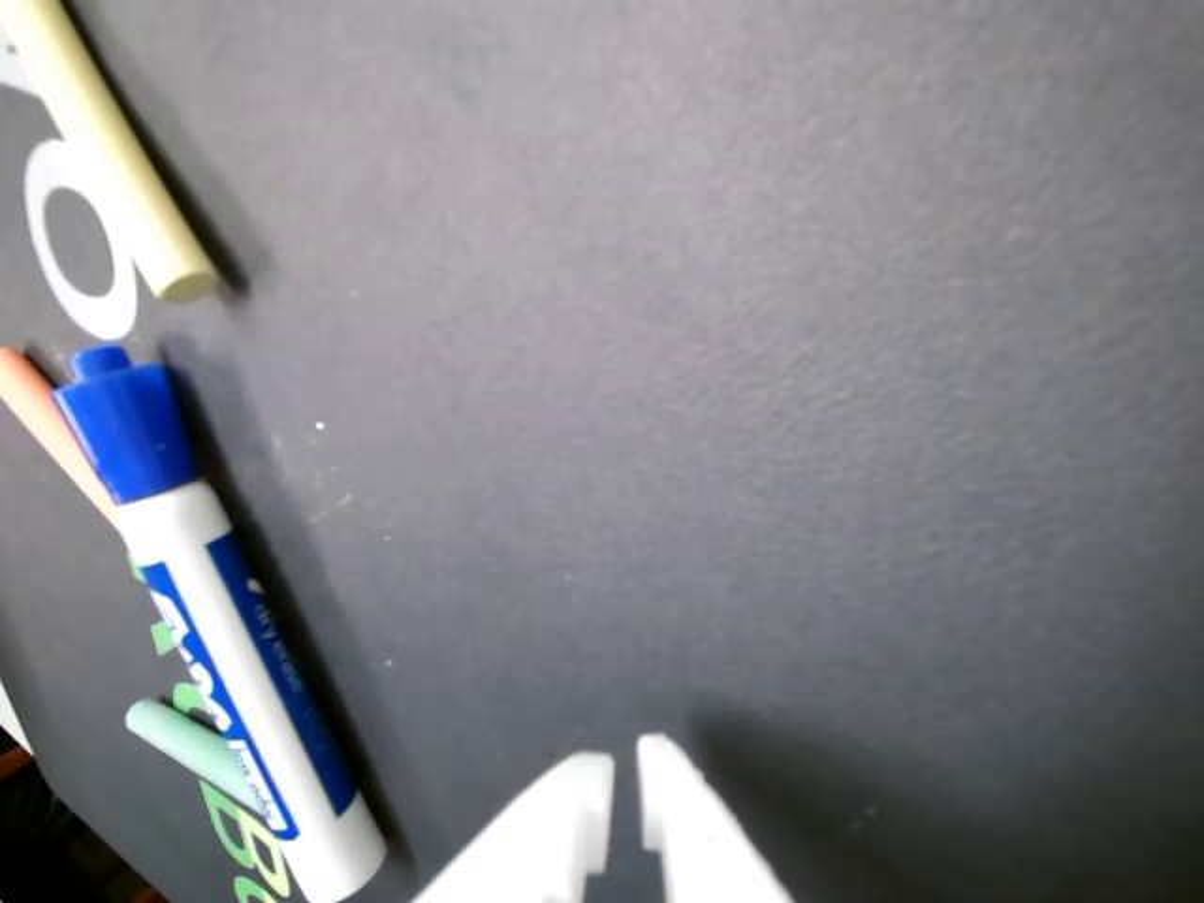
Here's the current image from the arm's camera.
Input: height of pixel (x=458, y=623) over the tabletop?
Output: Its height is 0 mm.
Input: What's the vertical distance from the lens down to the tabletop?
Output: It's 68 mm up.
